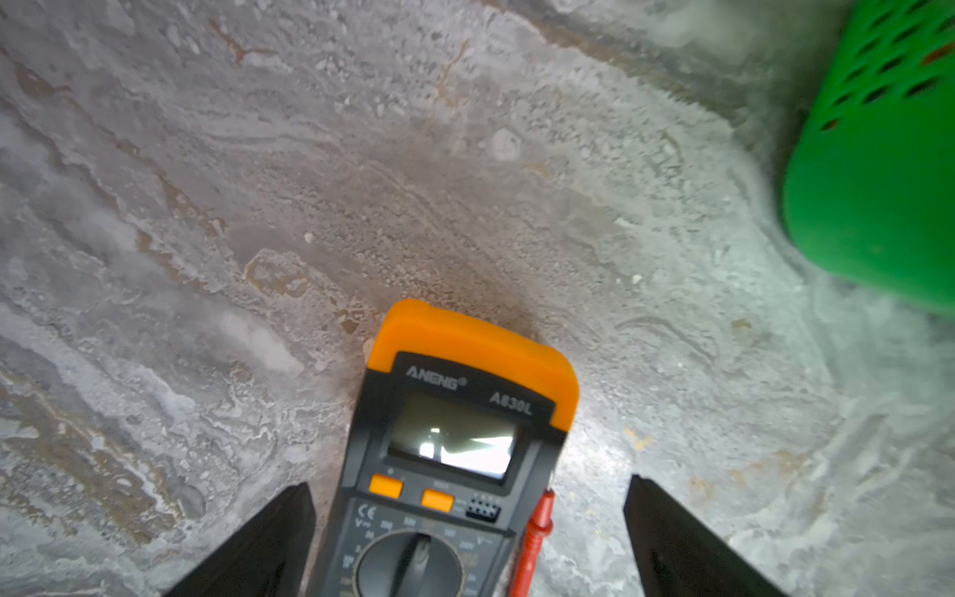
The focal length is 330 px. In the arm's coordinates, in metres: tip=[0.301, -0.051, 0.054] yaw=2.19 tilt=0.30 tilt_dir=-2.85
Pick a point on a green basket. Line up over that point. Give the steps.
Green basket: pixel (863, 127)
Spot straight below the gripper: (465, 469)
Offset right in the image ≈ 0.112 m
Offset up in the image ≈ 0.096 m
Image right, in the arm's axes = (cos(yaw), sin(yaw)) = (cos(2.19), sin(2.19)) = (-0.580, 0.814)
Image up, in the arm's axes = (-sin(yaw), cos(yaw)) = (-0.814, -0.580)
Move = offset right × image right + offset up × image up = 0.112 × (-0.580, 0.814) + 0.096 × (-0.814, -0.580) = (-0.143, 0.035) m
New position = tip + move = (0.301, -0.051) + (-0.143, 0.035) = (0.158, -0.016) m
Distance to move = √((-0.143)² + 0.035²) = 0.147 m
Lined up before moving (within 0.02 m)? 0.147 ≥ 0.02, so no
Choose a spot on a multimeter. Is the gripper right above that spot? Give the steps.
Multimeter: pixel (465, 407)
Spot straight below the gripper: (465, 469)
Offset right in the image ≈ 0.000 m
Offset up in the image ≈ 0.019 m
Image right, in the arm's axes = (cos(yaw), sin(yaw)) = (cos(2.19), sin(2.19)) = (-0.580, 0.814)
Image up, in the arm's axes = (-sin(yaw), cos(yaw)) = (-0.814, -0.580)
Move = offset right × image right + offset up × image up = 0.000 × (-0.580, 0.814) + 0.019 × (-0.814, -0.580) = (-0.015, -0.011) m
New position = tip + move = (0.301, -0.051) + (-0.015, -0.011) = (0.286, -0.062) m
Distance to move = √((-0.015)² + (-0.011)²) = 0.019 m
Lined up (within 0.02 m)? 0.019 < 0.02, so yes
